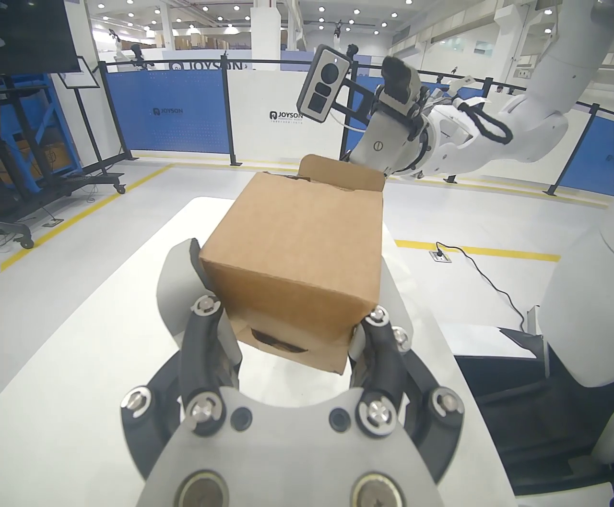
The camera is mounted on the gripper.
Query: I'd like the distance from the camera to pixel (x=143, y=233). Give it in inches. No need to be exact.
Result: ~65 in
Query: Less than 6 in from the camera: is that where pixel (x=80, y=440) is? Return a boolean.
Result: false
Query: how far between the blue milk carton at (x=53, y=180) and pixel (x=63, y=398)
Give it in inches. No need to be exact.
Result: blue milk carton not visible
